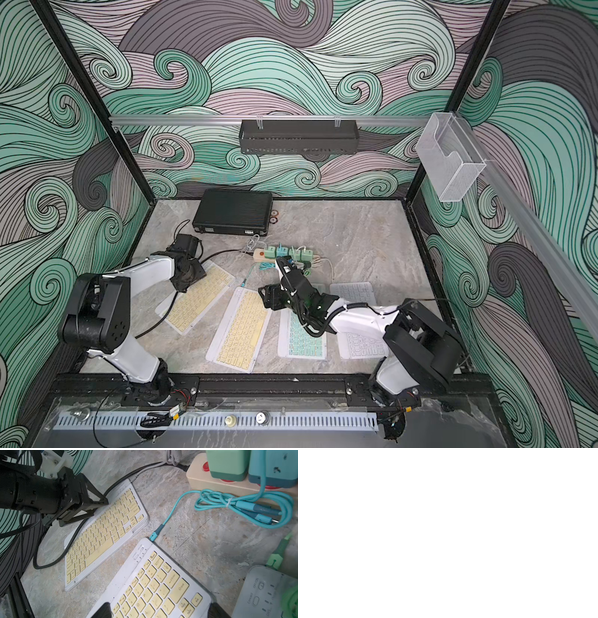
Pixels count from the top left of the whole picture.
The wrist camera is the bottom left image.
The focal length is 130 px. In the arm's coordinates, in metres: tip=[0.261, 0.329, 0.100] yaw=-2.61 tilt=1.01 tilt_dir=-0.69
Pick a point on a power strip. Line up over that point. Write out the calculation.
Power strip: pixel (196, 477)
Going straight down, the gripper lands at: (194, 608)
Offset right in the image: about 0.030 m
Offset up in the image: about 0.167 m
Image right, in the arm's axes = (cos(yaw), sin(yaw)) = (cos(-2.61), sin(-2.61)) = (-0.862, -0.507)
Image up, in the arm's axes = (-sin(yaw), cos(yaw)) = (0.507, -0.862)
Move = offset right * image right + offset up * image up = 0.030 * (-0.862, -0.507) + 0.167 * (0.507, -0.862) = (0.059, -0.159) m
Target = tip + move = (0.261, 0.329) + (0.059, -0.159) = (0.320, 0.170) m
Distance to move = sqrt(0.059^2 + (-0.159)^2) = 0.170 m
Lined up to begin with (within 0.02 m)? 0.170 >= 0.02, so no
